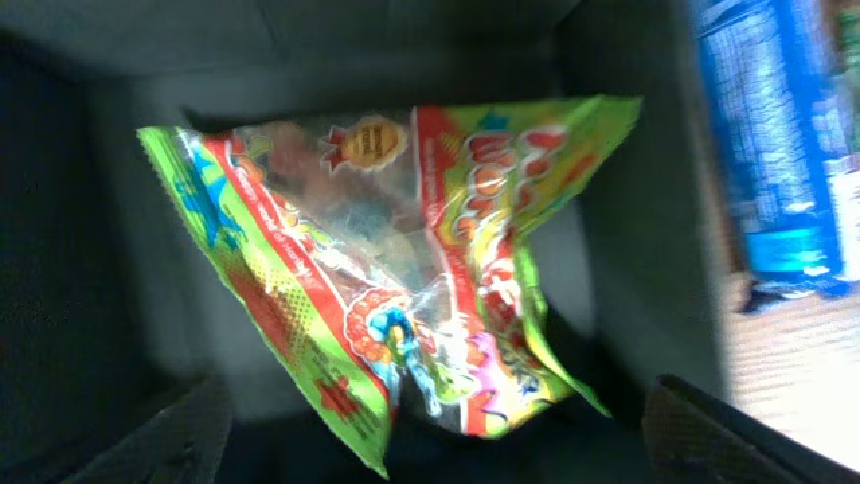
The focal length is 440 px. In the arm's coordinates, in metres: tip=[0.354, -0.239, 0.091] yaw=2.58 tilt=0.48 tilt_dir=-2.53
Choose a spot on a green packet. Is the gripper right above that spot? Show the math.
Green packet: pixel (402, 269)
Spot straight below the gripper: (393, 330)
Offset right in the image ≈ 0.002 m
Offset up in the image ≈ 0.023 m
Image right, in the arm's axes = (cos(yaw), sin(yaw)) = (cos(2.58), sin(2.58)) = (-0.846, 0.533)
Image up, in the arm's axes = (-sin(yaw), cos(yaw)) = (-0.533, -0.846)
Move = offset right * image right + offset up * image up = 0.002 * (-0.846, 0.533) + 0.023 * (-0.533, -0.846) = (-0.014, -0.018) m
Goal = tip + move = (0.354, -0.239) + (-0.014, -0.018) = (0.340, -0.257) m
Length of the move = sqrt((-0.014)^2 + (-0.018)^2) = 0.023 m
Lined up (within 0.02 m)? 0.023 >= 0.02, so no
